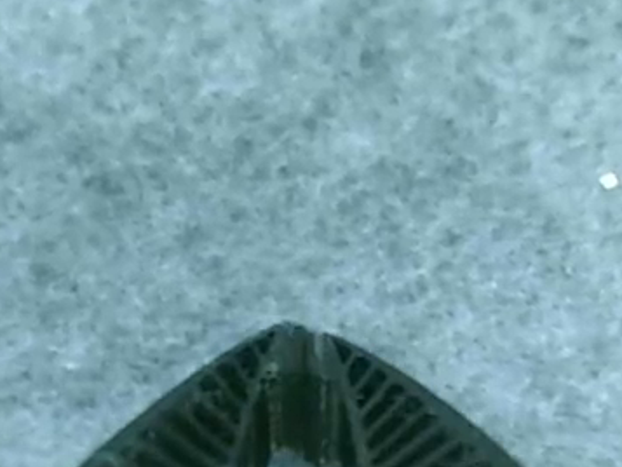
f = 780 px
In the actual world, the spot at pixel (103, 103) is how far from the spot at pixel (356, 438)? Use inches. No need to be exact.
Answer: ~2 in.
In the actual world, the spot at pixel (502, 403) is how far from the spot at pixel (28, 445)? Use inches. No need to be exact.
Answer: ~3 in.
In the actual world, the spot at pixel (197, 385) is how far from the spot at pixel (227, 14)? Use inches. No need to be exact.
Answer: ~2 in.
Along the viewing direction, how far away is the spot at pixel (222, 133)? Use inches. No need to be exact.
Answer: ~4 in.
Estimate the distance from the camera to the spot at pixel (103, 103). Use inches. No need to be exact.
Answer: ~5 in.
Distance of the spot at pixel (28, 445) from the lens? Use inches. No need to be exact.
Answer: ~5 in.
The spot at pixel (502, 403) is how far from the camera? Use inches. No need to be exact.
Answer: ~5 in.
